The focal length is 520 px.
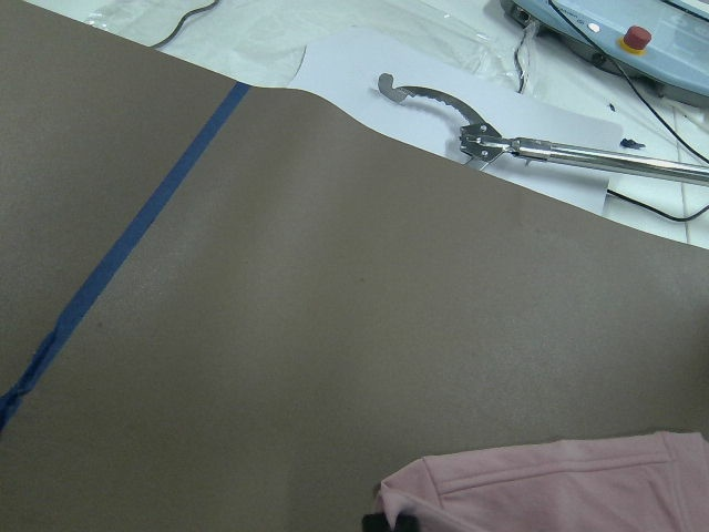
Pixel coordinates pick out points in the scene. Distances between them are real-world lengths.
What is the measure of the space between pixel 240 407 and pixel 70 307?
0.095 metres

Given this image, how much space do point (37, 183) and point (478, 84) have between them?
45.8cm

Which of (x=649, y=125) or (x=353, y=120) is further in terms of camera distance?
(x=649, y=125)

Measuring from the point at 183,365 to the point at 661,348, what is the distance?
0.865 ft

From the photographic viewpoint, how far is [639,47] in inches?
24.49

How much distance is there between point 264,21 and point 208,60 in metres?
0.094

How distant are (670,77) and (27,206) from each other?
0.680 meters

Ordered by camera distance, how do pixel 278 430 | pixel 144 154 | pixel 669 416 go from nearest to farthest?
pixel 278 430
pixel 669 416
pixel 144 154

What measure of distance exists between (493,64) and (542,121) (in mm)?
102

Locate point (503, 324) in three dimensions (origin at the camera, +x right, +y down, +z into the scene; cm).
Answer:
(8.2, 3.1, 28.6)

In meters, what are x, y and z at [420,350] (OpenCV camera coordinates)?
(0.034, 0.042, 0.267)

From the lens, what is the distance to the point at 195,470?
21.6 cm

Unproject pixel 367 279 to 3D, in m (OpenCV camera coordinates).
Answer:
(0.007, 0.006, 0.285)

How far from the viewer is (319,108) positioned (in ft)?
1.150

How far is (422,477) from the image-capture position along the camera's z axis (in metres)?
0.232

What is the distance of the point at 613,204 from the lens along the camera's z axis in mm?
519

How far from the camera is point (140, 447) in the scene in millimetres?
217

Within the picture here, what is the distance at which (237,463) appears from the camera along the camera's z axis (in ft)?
0.725

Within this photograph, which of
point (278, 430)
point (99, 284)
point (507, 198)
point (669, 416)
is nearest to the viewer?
point (278, 430)

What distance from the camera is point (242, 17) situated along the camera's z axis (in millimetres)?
570

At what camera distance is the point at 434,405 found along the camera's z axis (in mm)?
252

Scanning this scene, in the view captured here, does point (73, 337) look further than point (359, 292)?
No

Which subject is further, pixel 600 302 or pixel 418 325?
pixel 600 302
